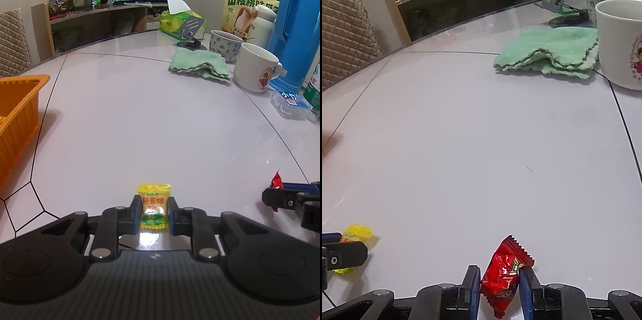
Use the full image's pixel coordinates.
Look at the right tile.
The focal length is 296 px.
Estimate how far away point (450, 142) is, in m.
0.28
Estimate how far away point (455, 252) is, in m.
0.20
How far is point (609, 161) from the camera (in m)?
0.22
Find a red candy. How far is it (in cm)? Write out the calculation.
Position in the image: (505, 277)
Edge pixels: (488, 302), (520, 246)
Apparent size = √((520 - 488)² + (302 - 246)²) = 64 px
Physical size ≈ 3.3 cm
Distance = focal length · physical size / apparent size = 296 · 3.3 / 64 = 15.3 cm
